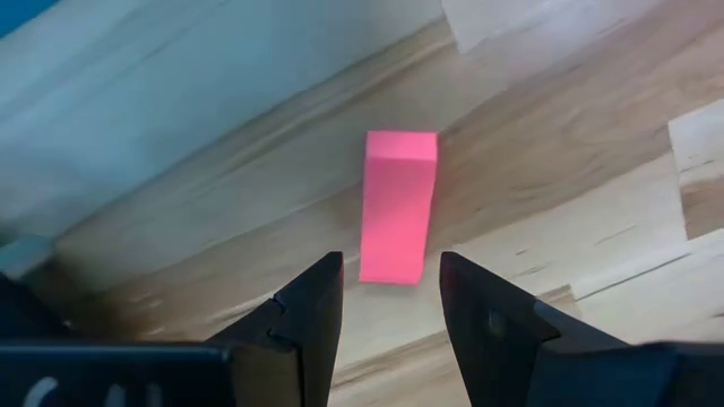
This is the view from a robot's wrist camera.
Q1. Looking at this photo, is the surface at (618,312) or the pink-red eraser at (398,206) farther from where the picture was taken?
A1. The surface at (618,312) is the more distant one.

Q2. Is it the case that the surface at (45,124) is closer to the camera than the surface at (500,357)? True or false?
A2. False

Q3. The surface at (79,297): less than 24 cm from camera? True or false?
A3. True

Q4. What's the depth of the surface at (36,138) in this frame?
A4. Roughly 11.5 cm from the viewpoint.

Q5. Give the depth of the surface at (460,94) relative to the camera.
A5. Its depth is about 10.6 cm.

